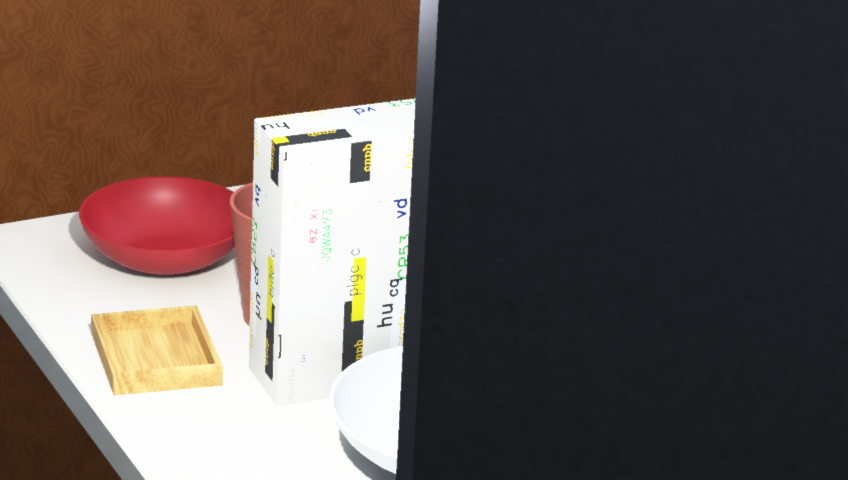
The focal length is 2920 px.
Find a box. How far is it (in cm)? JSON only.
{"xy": [328, 243], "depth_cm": 210.4}
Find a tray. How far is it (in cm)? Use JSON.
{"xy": [156, 350], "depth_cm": 221.0}
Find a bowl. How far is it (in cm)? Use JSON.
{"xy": [160, 223], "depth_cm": 239.1}
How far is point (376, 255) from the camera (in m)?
2.125
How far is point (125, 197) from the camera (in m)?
2.388
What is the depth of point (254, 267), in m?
2.152
